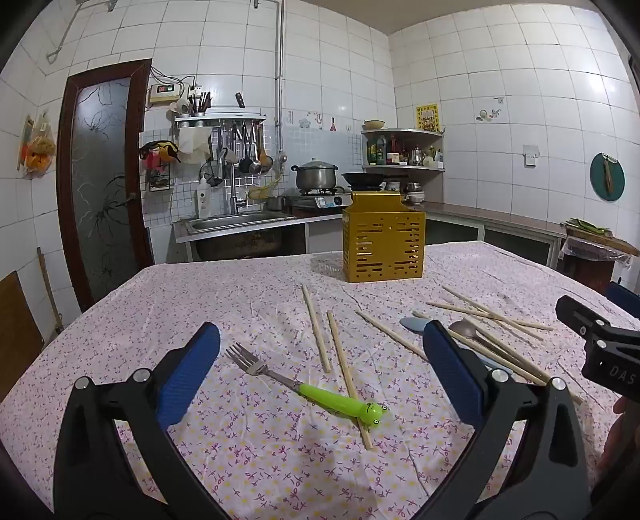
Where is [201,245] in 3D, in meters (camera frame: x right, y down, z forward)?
(-0.544, -0.046, 1.048)

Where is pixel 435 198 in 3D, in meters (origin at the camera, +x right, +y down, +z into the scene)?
(1.084, -0.526, 2.091)

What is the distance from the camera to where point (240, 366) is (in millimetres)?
241

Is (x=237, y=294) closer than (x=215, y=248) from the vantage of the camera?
Yes

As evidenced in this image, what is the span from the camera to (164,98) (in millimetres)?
1051

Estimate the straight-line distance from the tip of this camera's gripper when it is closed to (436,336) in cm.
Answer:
6.3

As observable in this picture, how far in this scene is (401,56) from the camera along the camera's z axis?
6.190ft

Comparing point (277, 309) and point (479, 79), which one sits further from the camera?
point (479, 79)

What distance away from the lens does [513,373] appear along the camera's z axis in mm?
184

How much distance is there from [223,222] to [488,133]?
209.3 cm

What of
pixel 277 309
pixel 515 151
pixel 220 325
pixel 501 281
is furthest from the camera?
pixel 515 151

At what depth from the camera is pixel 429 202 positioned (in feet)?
6.735

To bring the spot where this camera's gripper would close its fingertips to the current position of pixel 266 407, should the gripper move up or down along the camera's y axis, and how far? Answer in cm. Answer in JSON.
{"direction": "down", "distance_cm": 10.2}

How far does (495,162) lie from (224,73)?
2132 mm

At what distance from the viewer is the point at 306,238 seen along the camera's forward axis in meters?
1.238

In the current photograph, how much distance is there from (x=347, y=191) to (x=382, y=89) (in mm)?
1242

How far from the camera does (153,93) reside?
3.278 feet

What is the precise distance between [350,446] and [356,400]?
0.043m

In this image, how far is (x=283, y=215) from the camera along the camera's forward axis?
4.334 ft

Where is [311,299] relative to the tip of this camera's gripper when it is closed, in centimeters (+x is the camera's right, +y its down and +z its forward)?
(-1.2, 3.6, 26.2)

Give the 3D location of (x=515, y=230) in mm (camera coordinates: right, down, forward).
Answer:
(1123, -142, 1083)

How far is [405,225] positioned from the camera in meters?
0.438

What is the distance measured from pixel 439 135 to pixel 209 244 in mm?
2029

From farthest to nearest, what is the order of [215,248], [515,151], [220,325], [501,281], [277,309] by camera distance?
[515,151]
[215,248]
[501,281]
[277,309]
[220,325]

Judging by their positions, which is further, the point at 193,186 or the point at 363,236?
the point at 193,186

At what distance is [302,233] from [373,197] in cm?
76.8

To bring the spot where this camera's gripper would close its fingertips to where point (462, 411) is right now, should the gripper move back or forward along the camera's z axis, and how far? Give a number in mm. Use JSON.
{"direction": "back", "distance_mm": 70}
